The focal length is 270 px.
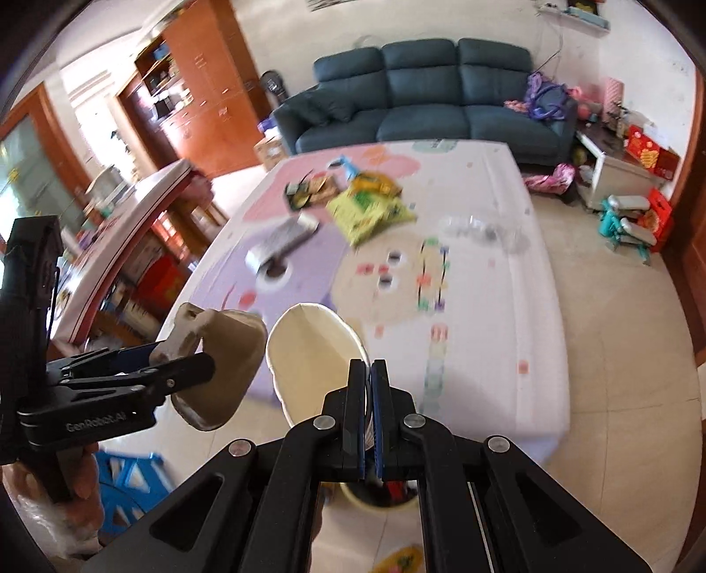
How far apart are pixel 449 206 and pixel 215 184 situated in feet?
10.048

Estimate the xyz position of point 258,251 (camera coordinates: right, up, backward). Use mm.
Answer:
(-179, 89, -437)

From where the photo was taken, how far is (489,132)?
1.250 meters

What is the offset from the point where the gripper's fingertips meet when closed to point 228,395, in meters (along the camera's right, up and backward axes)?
(-0.096, -0.029, -0.039)

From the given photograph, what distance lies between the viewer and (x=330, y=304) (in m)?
0.360

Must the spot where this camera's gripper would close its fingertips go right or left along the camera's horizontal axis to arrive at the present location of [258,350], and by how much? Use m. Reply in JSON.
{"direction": "left", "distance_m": 0.075}

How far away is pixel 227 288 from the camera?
1.410ft

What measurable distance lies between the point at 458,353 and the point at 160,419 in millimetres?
453

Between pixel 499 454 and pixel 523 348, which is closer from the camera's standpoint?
pixel 499 454

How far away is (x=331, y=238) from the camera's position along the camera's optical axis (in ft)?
1.437

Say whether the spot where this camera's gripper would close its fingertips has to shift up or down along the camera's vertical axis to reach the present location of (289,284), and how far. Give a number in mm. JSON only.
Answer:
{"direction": "up", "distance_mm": 65}

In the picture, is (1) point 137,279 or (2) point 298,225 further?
(1) point 137,279

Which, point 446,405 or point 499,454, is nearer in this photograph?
point 499,454

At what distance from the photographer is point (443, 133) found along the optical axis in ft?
4.435

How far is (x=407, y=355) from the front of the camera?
0.970 ft

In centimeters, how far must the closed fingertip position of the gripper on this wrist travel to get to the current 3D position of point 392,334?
18.8

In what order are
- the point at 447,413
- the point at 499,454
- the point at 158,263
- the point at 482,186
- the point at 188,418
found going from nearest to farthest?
the point at 499,454 → the point at 188,418 → the point at 447,413 → the point at 482,186 → the point at 158,263

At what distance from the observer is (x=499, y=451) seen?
0.061 m

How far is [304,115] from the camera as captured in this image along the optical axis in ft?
5.084

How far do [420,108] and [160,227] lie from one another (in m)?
2.092

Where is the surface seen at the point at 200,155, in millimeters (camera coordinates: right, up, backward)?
(-1907, 1743, -2430)

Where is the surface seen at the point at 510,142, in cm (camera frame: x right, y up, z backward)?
(88.7, 96.9, -123.7)

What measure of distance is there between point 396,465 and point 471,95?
2280 millimetres

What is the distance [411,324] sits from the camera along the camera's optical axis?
0.316 meters

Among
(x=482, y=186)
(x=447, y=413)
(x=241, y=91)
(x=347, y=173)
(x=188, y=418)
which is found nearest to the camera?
(x=188, y=418)

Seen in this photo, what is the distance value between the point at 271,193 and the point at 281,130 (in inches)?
55.99

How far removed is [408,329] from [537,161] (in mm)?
1701
